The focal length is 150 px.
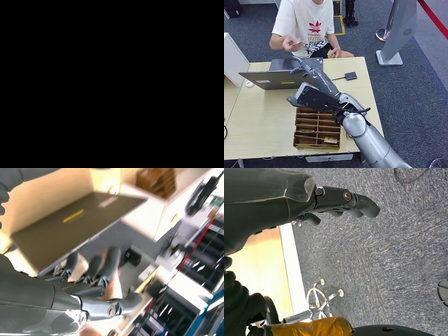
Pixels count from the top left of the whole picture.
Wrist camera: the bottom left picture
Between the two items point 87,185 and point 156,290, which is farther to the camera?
point 156,290

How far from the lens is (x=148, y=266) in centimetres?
285.6

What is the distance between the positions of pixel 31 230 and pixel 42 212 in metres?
0.085

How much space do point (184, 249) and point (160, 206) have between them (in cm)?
449.5

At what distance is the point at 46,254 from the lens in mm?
300

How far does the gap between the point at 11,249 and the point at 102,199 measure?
0.327 m

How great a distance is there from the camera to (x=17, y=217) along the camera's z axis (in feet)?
1.347

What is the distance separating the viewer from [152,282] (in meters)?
2.884

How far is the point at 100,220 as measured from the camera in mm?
375

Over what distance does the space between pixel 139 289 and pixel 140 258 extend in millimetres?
640

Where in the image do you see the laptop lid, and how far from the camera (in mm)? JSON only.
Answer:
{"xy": [69, 227], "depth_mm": 376}

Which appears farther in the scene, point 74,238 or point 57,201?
point 57,201

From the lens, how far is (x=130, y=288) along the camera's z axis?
2.623 meters

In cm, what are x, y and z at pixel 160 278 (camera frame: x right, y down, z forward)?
(90.6, 49.5, 287.2)

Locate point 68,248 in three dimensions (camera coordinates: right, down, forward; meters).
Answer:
(-0.088, -0.006, 0.302)

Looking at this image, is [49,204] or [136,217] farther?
[136,217]

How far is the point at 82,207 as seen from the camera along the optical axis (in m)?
0.471

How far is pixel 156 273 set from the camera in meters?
2.857
